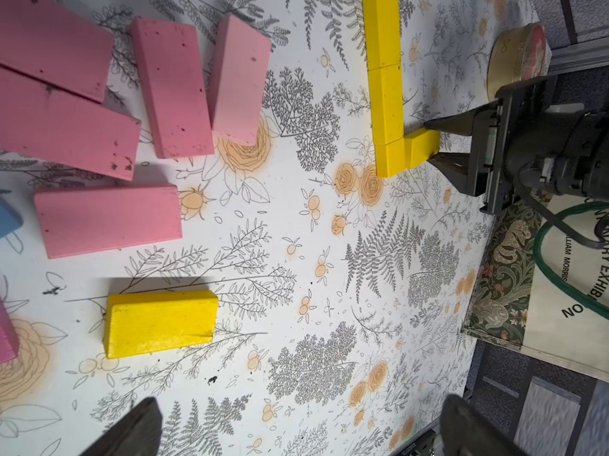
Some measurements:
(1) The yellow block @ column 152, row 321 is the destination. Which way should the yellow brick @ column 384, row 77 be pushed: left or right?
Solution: left
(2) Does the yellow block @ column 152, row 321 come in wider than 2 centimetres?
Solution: Yes
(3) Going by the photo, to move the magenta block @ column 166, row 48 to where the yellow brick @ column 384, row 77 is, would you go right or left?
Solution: right
